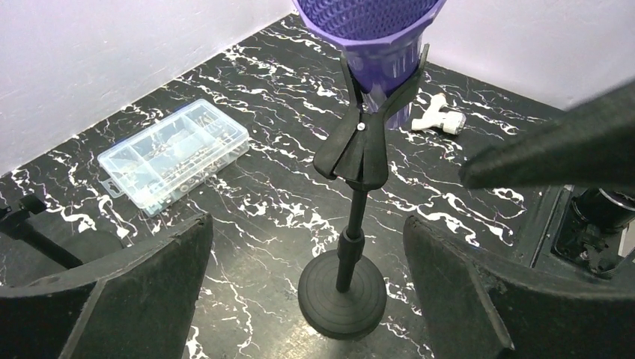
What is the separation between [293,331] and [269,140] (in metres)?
0.32

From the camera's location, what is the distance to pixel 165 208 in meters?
0.49

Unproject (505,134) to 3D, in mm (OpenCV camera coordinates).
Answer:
(354, -87, 584)

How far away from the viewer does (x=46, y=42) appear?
1.635 feet

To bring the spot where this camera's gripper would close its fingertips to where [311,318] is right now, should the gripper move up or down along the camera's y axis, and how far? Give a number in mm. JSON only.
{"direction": "down", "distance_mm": 140}

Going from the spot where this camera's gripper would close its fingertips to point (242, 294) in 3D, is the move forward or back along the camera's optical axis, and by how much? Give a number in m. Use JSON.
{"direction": "forward", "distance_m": 0.257}

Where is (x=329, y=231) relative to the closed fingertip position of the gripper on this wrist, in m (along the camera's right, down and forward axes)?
(0.028, 0.052, 0.312)

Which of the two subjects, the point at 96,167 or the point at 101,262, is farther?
the point at 96,167

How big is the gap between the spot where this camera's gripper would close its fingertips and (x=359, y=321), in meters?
0.27

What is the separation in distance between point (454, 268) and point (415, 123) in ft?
1.73

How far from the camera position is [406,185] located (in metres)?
0.51

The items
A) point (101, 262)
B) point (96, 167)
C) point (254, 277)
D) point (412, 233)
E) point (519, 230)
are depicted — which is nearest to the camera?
point (101, 262)

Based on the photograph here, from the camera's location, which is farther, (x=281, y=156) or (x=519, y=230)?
(x=281, y=156)

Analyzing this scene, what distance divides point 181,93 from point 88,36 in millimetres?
178

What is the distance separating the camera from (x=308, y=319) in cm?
37.9

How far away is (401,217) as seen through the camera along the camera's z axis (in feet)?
1.56

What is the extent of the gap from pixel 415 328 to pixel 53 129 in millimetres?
659

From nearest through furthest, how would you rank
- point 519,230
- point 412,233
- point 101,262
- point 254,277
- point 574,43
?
point 101,262
point 412,233
point 254,277
point 519,230
point 574,43

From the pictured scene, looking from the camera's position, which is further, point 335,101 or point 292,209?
point 335,101

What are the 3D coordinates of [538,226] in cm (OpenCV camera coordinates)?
(33.0, 6.4, 46.6)

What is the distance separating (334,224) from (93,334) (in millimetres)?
409

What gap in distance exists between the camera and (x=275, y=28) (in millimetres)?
836

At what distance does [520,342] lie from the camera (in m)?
0.07

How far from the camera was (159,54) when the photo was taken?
65.2 centimetres

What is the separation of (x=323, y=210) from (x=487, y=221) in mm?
240

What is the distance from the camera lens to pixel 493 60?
27.02 inches

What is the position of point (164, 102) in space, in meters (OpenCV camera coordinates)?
(-0.297, -0.163, 0.649)
